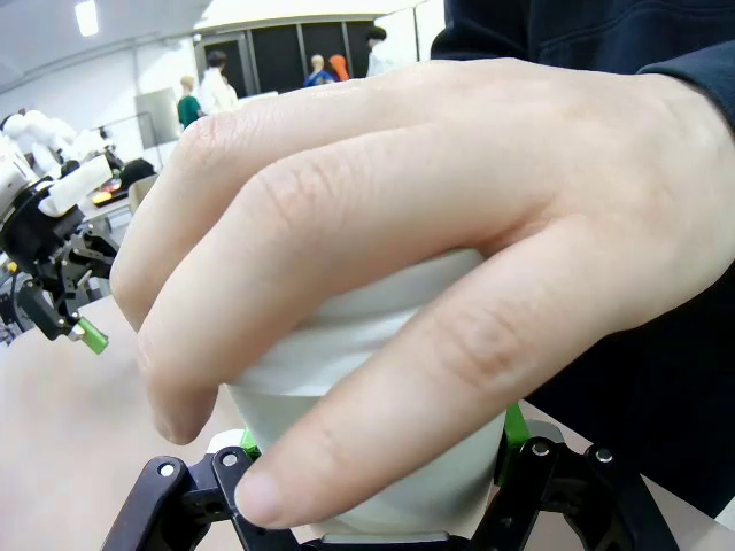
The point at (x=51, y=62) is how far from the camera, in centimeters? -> 387.9 centimeters
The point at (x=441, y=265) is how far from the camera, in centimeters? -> 7.5 centimeters
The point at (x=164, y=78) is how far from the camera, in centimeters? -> 527.7 centimeters
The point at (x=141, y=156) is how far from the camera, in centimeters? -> 543.0 centimeters
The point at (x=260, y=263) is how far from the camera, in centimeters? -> 6.5 centimeters
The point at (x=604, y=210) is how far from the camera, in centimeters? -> 6.8 centimeters
